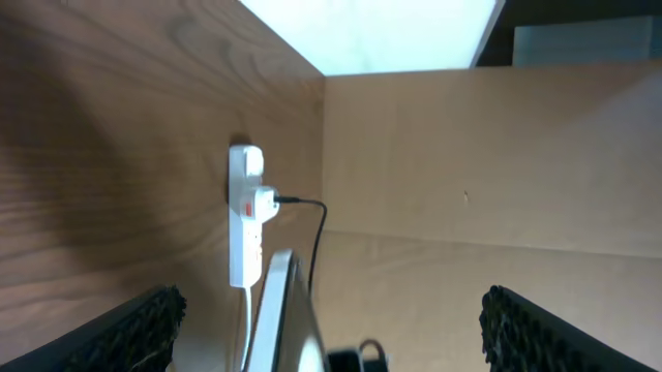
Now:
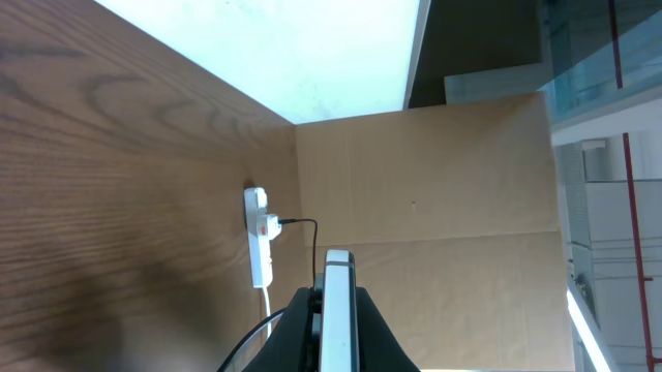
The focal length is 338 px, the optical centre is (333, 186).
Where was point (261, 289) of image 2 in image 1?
[242, 290]
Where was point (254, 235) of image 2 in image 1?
[237, 213]
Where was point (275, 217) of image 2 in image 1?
[270, 192]
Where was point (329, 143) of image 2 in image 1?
[365, 103]
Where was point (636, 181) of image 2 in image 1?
out of view
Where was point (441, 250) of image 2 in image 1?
[493, 260]
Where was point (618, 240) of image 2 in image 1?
out of view
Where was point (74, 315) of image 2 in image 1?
out of view
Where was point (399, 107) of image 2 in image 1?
[465, 64]
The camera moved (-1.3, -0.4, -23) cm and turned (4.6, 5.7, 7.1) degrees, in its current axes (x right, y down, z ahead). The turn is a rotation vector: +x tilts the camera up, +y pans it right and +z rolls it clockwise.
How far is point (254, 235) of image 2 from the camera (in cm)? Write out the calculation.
Match in image 1: (237, 213)
Lens distortion: small
Corrected for the turn = (237, 213) rotated by (-4.6, -5.7, -7.1) degrees = (204, 256)
Disparity in x = 204 - 254 = -50 px
Pixels from centre = 204 - 333 = -129 px
Depth = (focal length * move right - pixels from centre * move ahead) / disparity = (338 * (-1.3) - (-129) * (-23)) / (-50) = (-439.4 - 2967) / (-50) = -3406.4 / (-50) = 68.1 cm
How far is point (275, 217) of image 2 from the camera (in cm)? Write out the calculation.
Match in image 1: (270, 192)
Lens distortion: small
Corrected for the turn = (270, 192) rotated by (-4.6, -5.7, -7.1) degrees = (237, 230)
Disparity in x = 237 - 275 = -38 px
Pixels from centre = 237 - 333 = -96 px
Depth = (focal length * move right - pixels from centre * move ahead) / disparity = (338 * (-1.3) - (-96) * (-23)) / (-38) = (-439.4 - 2208) / (-38) = -2647.4 / (-38) = 69.7 cm
